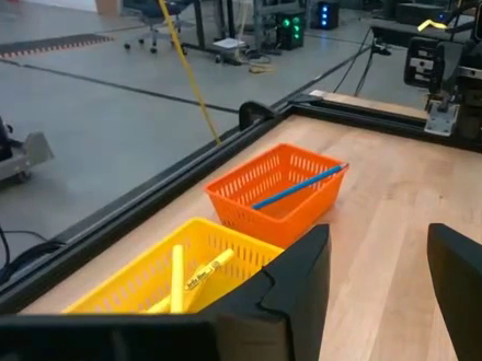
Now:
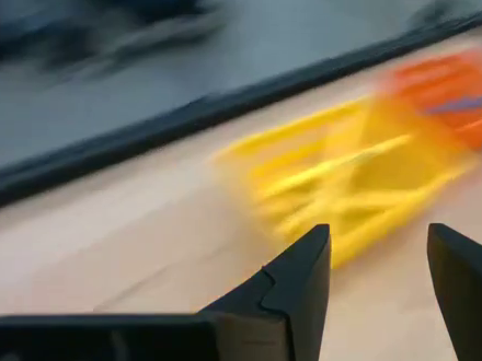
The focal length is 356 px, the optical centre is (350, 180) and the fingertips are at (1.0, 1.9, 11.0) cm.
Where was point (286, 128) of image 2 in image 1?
[117, 276]
